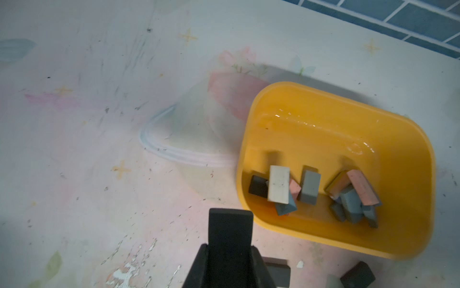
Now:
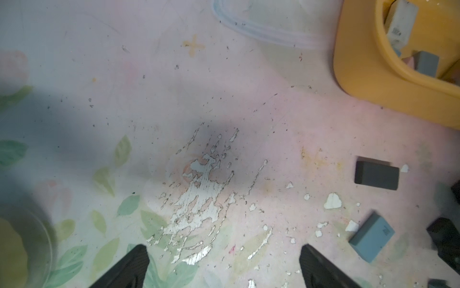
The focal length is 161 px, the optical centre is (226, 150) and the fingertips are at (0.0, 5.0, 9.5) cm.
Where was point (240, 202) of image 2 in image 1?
out of view
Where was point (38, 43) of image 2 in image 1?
out of view
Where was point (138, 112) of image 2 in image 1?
[70, 229]
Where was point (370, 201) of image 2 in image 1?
out of view
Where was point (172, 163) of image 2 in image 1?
[97, 273]
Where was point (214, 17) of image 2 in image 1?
[140, 145]
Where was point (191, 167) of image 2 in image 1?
[113, 275]
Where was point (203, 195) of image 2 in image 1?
out of view
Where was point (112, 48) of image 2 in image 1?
[51, 176]
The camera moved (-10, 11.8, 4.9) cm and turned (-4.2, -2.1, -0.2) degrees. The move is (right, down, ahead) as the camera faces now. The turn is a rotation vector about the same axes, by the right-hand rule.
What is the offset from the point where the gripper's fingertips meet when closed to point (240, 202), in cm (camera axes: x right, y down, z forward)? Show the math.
In image 1: out of view, so can't triangulate
Estimated depth ≈ 17.6 cm
Right of the camera ≈ 1.6 cm
Down from the camera ≈ 5.2 cm
Offset = (right, down, depth) − fingertips = (1.6, 5.2, 17.6) − (0.0, 5.0, 9.5) = (1.6, 0.2, 8.1) cm
Is that point where the fingertips would close? no
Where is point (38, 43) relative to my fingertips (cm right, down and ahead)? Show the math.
In image 1: out of view, so can't triangulate
Estimated depth ≈ 17.0 cm
Right of the camera ≈ -19.8 cm
Down from the camera ≈ -10.7 cm
Offset = (right, down, depth) − fingertips = (-19.8, -10.7, 17.0) − (0.0, 5.0, 9.5) = (-19.8, -15.7, 7.5) cm
Is that point where the fingertips would close? no
